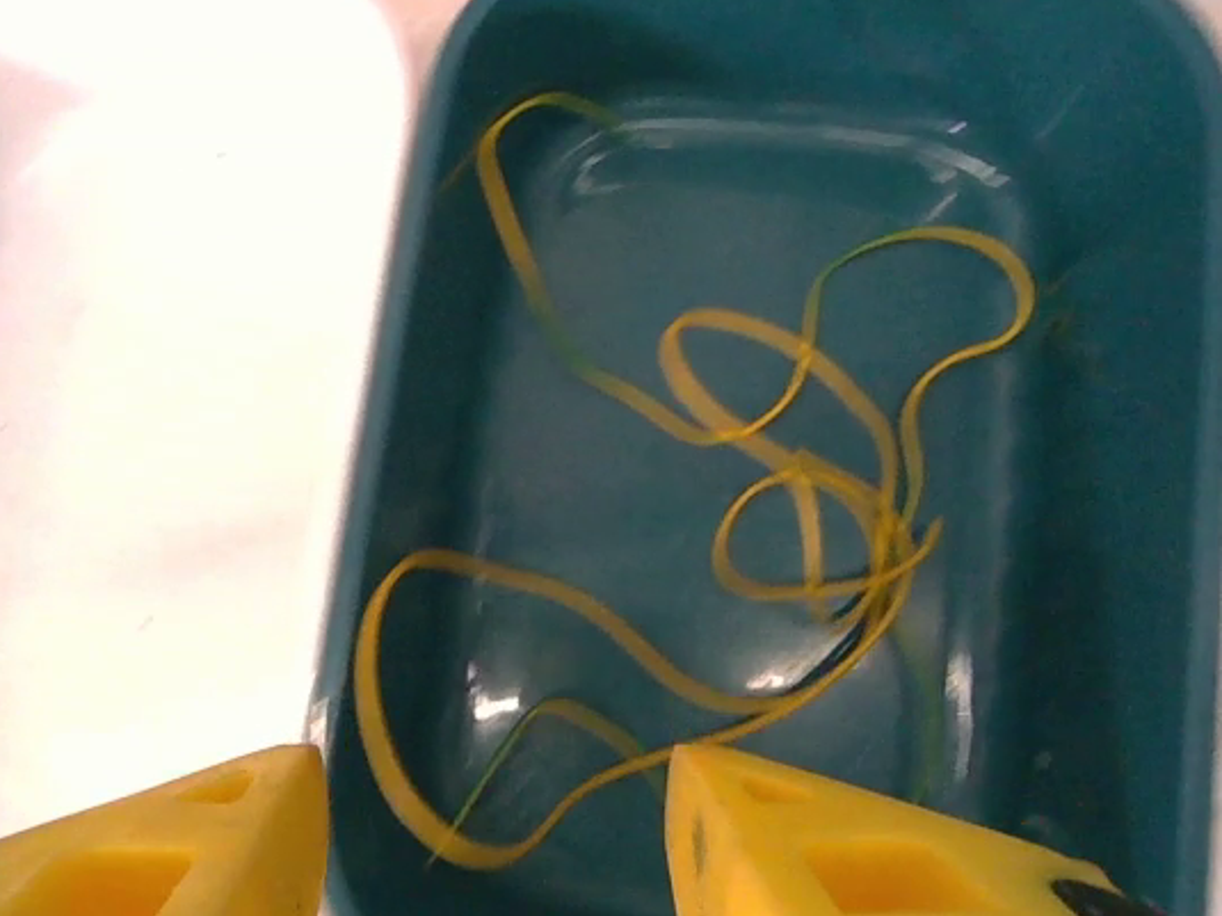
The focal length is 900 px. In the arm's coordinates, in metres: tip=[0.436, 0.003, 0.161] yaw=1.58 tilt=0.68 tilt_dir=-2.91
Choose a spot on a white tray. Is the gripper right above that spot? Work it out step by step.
White tray: at (60, 350)
Going straight down, the gripper lands at: (591, 699)
Error right in the image ≈ -0.159 m
Error up in the image ≈ 0.102 m
Image right, in the arm's axes = (cos(yaw), sin(yaw)) = (cos(1.58), sin(1.58)) = (-0.009, 1.000)
Image up, in the arm's axes = (-sin(yaw), cos(yaw)) = (-1.000, -0.009)
Move = error right · image right + error up · image up = -0.159 · (-0.009, 1.000) + 0.102 · (-1.000, -0.009) = (-0.101, -0.160) m
Goal = tip + move = (0.436, 0.003) + (-0.101, -0.160) = (0.335, -0.157) m
Distance to move = √((-0.101)² + (-0.160)²) = 0.189 m
Lined up (within 0.02 m)? 0.189 ≥ 0.02, so no
